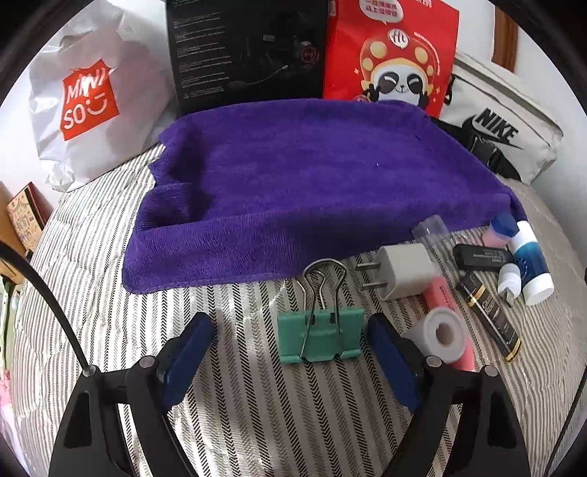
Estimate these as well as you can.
the striped bed at (110, 294) z distance from camera	12 centimeters
distance between the spot at pixel (206, 333) and the white charger plug at (404, 272)	11 centimeters
distance from camera to the purple towel at (312, 184)	18 centimeters
measured depth of the spot at pixel (166, 374)	6 centimeters
the white charger plug at (404, 272) observed depth	11 centimeters
